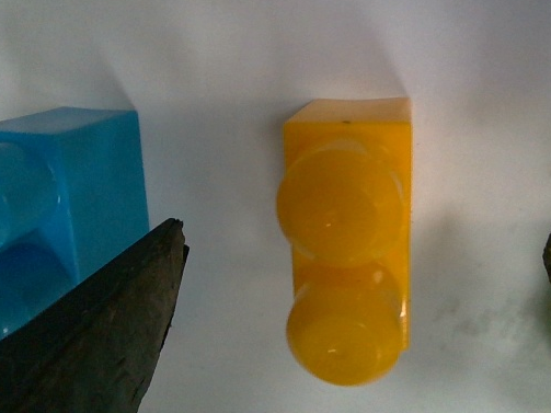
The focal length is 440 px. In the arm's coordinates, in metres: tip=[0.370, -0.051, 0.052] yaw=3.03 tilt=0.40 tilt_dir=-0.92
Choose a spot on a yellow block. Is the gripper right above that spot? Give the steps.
Yellow block: at (346, 243)
Where the gripper would land: (362, 235)
Gap right in the picture ≈ -0.002 m
Gap up in the picture ≈ 0.001 m
Picture right, in the arm's axes = (cos(yaw), sin(yaw)) = (cos(3.03), sin(3.03)) = (-0.994, 0.111)
Picture up, in the arm's axes = (-sin(yaw), cos(yaw)) = (-0.111, -0.994)
Move = gap right × picture right + gap up × picture up = -0.002 × (-0.994, 0.111) + 0.001 × (-0.111, -0.994) = (0.002, -0.001) m
New position = tip + move = (0.370, -0.051) + (0.002, -0.001) = (0.372, -0.052) m
Length of the move = √(0.002² + (-0.001)²) = 0.002 m
Lined up (within 0.02 m)? 0.002 < 0.02, so yes
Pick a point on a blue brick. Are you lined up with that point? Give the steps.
Blue brick: at (45, 205)
Where the gripper would land: (362, 235)
Gap right in the picture ≈ -0.091 m
Gap up in the picture ≈ -0.003 m
Picture right, in the arm's axes = (cos(yaw), sin(yaw)) = (cos(3.03), sin(3.03)) = (-0.994, 0.111)
Picture up, in the arm's axes = (-sin(yaw), cos(yaw)) = (-0.111, -0.994)
Move = gap right × picture right + gap up × picture up = -0.091 × (-0.994, 0.111) + (-0.003) × (-0.111, -0.994) = (0.091, -0.007) m
New position = tip + move = (0.370, -0.051) + (0.091, -0.007) = (0.461, -0.058) m
Length of the move = √(0.091² + (-0.007)²) = 0.091 m
Lined up (within 0.02 m)? 0.091 ≥ 0.02, so no
